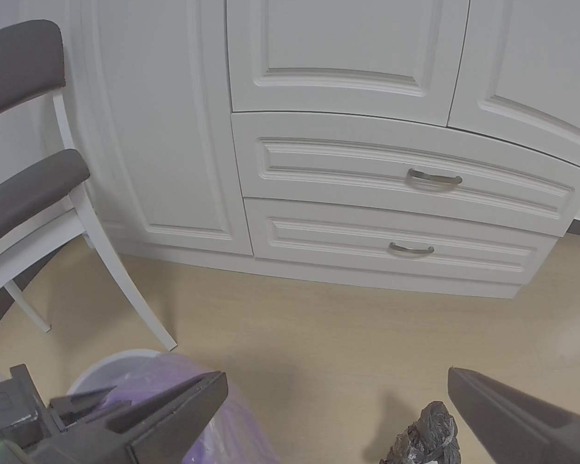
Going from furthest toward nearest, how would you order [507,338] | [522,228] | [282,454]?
[507,338]
[522,228]
[282,454]

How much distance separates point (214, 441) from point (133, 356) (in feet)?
0.52

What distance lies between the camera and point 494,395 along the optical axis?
0.05 meters

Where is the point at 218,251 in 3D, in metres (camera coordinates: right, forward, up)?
(-0.205, 0.690, -0.054)

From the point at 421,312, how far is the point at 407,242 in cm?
20.6

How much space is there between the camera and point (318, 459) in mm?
313

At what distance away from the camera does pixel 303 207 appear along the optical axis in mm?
528

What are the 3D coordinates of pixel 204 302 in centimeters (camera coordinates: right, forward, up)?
(-24.0, 64.1, -18.8)

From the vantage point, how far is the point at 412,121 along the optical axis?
37.0 centimetres

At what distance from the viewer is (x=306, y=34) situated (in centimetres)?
33.6

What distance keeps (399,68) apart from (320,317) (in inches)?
21.71

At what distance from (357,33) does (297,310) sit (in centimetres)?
59.7

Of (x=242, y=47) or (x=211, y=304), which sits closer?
(x=242, y=47)

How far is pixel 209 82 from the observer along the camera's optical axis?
418 millimetres

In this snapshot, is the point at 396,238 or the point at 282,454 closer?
the point at 282,454

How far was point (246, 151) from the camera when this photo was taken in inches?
18.90

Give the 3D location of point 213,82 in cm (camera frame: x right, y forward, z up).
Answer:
(-15.1, 41.7, 28.0)

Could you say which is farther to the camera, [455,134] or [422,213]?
[422,213]

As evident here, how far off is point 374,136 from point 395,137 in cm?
3.8

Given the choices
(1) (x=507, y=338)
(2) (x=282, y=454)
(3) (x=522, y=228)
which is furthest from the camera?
(1) (x=507, y=338)

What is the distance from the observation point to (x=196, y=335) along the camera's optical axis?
1.815 feet

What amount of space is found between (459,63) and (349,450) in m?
0.70

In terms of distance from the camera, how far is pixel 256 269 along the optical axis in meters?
0.70
